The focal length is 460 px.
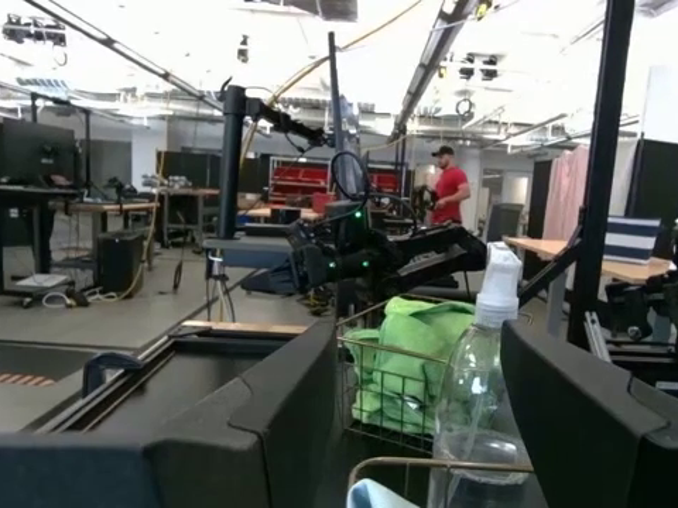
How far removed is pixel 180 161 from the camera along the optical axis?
19.582 feet

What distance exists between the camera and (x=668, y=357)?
83.1 cm

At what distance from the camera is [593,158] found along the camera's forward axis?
0.759 metres

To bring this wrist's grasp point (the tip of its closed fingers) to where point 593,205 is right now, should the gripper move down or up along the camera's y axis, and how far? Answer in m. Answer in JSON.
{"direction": "up", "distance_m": 0.106}

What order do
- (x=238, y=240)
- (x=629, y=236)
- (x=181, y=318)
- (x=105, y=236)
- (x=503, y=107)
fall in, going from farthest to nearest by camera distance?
1. (x=503, y=107)
2. (x=105, y=236)
3. (x=181, y=318)
4. (x=629, y=236)
5. (x=238, y=240)

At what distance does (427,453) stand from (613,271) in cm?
219.2

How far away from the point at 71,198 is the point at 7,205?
0.507 m

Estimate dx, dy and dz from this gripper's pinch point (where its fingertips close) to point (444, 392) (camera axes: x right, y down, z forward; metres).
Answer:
(0.065, 0.091, 0.251)

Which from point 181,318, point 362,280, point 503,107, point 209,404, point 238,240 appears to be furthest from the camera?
point 503,107

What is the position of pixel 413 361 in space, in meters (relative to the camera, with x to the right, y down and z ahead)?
(0.084, 0.121, 0.508)

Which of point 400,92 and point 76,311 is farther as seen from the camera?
point 400,92

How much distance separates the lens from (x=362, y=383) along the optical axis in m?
0.551

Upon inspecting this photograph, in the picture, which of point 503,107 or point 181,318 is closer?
point 181,318

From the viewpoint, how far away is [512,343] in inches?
3.74

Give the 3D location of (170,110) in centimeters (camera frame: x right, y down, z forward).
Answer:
(-207.1, -177.5, 587.2)

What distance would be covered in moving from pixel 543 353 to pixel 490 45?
19.342ft

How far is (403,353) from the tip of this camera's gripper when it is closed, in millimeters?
399

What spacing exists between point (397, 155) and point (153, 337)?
345.5cm

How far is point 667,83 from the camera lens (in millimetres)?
3494

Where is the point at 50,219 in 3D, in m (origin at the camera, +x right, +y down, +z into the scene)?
(-2.896, -0.347, 4.863)

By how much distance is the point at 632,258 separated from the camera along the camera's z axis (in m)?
2.486

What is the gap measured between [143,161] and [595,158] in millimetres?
6215

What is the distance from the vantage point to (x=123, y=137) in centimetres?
604.9

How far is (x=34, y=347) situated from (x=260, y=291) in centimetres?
332.0

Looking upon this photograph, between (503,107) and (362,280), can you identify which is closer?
(362,280)

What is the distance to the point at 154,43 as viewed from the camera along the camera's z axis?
5.402m

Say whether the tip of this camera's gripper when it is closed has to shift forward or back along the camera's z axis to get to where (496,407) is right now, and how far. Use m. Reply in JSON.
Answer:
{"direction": "forward", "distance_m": 0.220}
